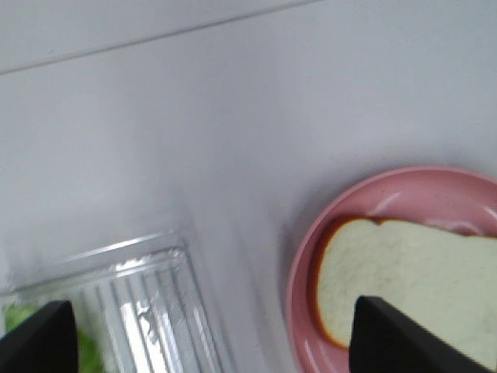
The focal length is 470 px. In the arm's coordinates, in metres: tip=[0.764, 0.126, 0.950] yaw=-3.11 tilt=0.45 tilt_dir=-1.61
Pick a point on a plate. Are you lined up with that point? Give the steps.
Plate: at (304, 306)
Spot straight below the gripper: (195, 277)
Gap right in the image ≈ 0.076 m
Gap up in the image ≈ -0.018 m
Image right, in the arm's axes = (cos(yaw), sin(yaw)) = (cos(-3.11), sin(-3.11)) = (-1.000, -0.032)
Image up, in the arm's axes = (-sin(yaw), cos(yaw)) = (0.032, -1.000)
Move = gap right * image right + gap up * image up = 0.076 * (-1.000, -0.032) + (-0.018) * (0.032, -1.000) = (-0.077, 0.016) m
Goal = tip + move = (0.764, 0.126) + (-0.077, 0.016) = (0.687, 0.142) m
Length of the move = sqrt((-0.077)^2 + 0.016^2) = 0.079 m
Lined up (within 0.02 m)? 0.079 >= 0.02, so no
